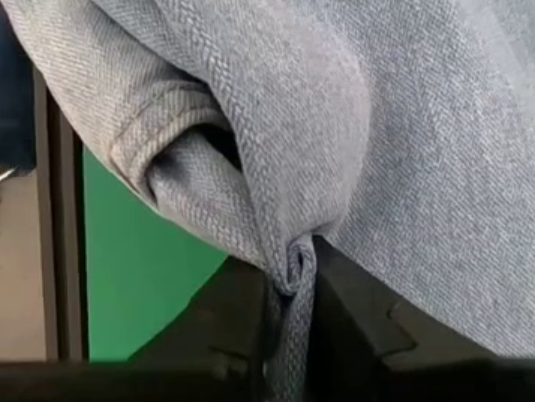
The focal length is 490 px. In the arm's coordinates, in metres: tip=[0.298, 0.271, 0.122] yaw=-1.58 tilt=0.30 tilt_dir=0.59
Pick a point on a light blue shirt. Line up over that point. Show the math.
Light blue shirt: at (271, 251)
Going straight down, the gripper lands at: (299, 201)
Gap right in the image ≈ -0.001 m
Gap up in the image ≈ 0.009 m (measured in the arm's xy plane; from this camera angle, the point appears below the landing spot)
Image right, in the arm's axes = (cos(yaw), sin(yaw)) = (cos(-1.58), sin(-1.58)) = (-0.009, -1.000)
Image up, in the arm's axes = (-sin(yaw), cos(yaw)) = (1.000, -0.009)
Move = gap right × image right + gap up × image up = -0.001 × (-0.009, -1.000) + 0.009 × (1.000, -0.009) = (0.009, 0.001) m
New position = tip + move = (0.298, 0.271) + (0.009, 0.001) = (0.307, 0.272) m
Length of the move = √(0.009² + 0.001²) = 0.009 m
Lined up before the move (within 0.02 m)? 0.009 < 0.02, so yes
